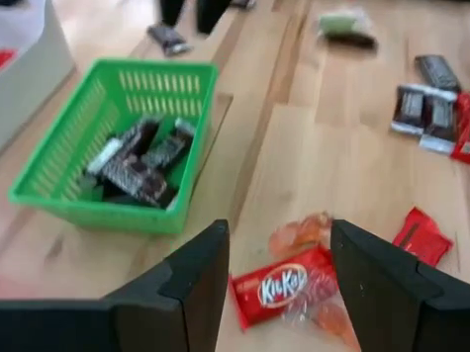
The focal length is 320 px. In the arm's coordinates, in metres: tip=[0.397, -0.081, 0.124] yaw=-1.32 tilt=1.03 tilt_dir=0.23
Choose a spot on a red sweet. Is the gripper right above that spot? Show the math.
Red sweet: at (281, 286)
Spot straight below the gripper: (261, 324)
Error right in the image ~ 0.013 m
Error up in the image ~ 0.022 m
Image right, in the arm's axes = (cos(yaw), sin(yaw)) = (cos(-1.32), sin(-1.32)) = (0.248, -0.969)
Image up, in the arm's axes = (-sin(yaw), cos(yaw)) = (0.969, 0.248)
Move = error right * image right + error up * image up = 0.013 * (0.248, -0.969) + 0.022 * (0.969, 0.248) = (0.025, -0.007) m
Goal = tip + move = (0.397, -0.081) + (0.025, -0.007) = (0.422, -0.088) m
Distance to move = sqrt(0.025**2 + (-0.007)**2) = 0.026 m
Lined up (within 0.02 m)? 0.026 >= 0.02, so no
